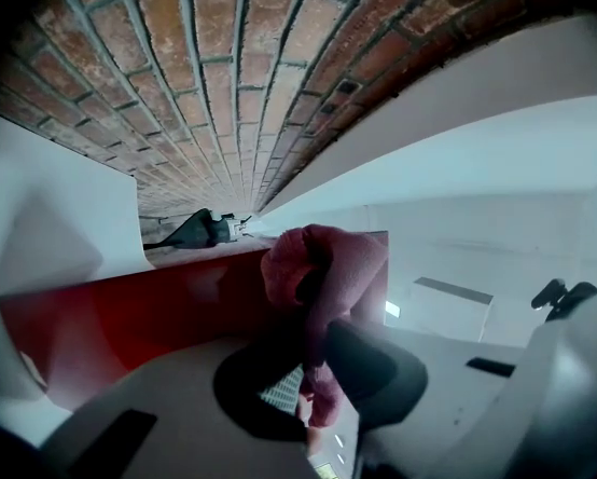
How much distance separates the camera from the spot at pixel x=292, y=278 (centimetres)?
9.7
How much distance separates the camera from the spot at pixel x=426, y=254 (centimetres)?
169.4
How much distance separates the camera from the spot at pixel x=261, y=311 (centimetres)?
11.3
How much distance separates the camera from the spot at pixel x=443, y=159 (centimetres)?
22.4
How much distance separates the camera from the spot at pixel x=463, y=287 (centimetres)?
121.8
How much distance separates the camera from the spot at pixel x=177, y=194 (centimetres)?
85.8
